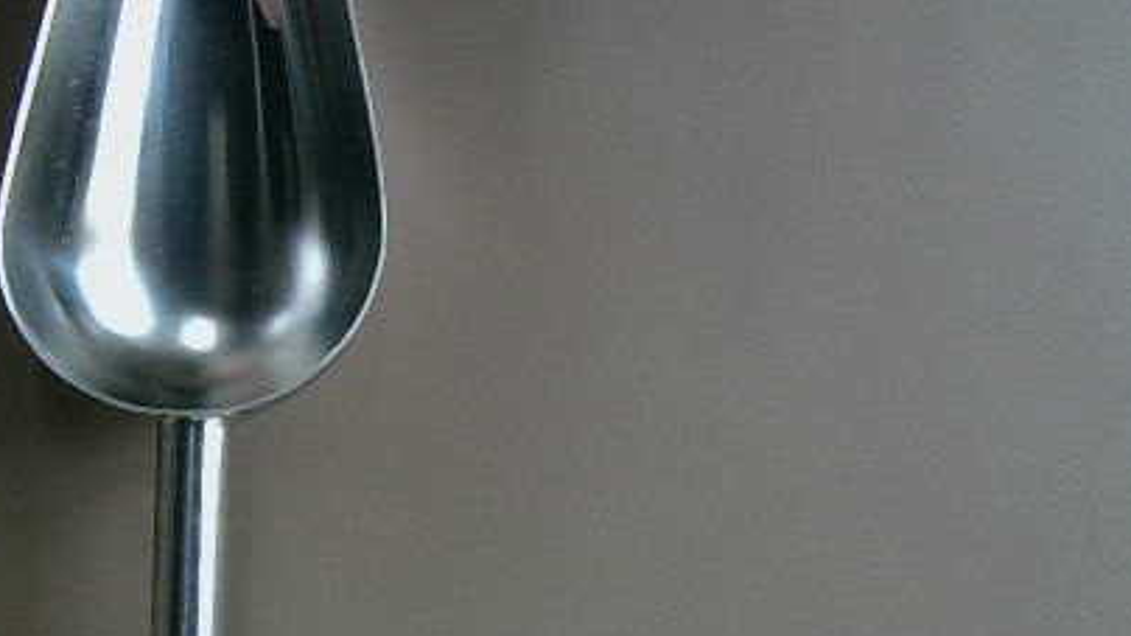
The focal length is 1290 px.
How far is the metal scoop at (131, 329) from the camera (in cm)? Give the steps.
Physical span: about 7.9 cm
Endpoints: (5, 300), (319, 372)
Apparent span = sqrt((319 - 5)^2 + (372 - 300)^2) = 322 px
Distance from the camera = focal length * physical span / apparent span = 1290 * 7.9 / 322 = 31.6 cm
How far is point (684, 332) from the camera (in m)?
0.381
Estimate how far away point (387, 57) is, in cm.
37.0
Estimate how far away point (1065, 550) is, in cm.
39.3
